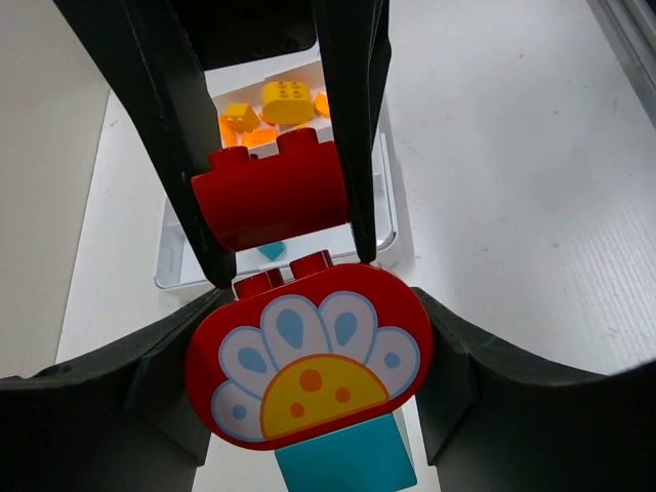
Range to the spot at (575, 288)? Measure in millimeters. around 346 millimeters
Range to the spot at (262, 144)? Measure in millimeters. around 499 millimeters
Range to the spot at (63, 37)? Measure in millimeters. around 603 millimeters
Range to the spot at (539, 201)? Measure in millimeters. around 384 millimeters
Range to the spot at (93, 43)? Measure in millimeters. around 79 millimeters
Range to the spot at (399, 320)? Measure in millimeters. around 96 millimeters
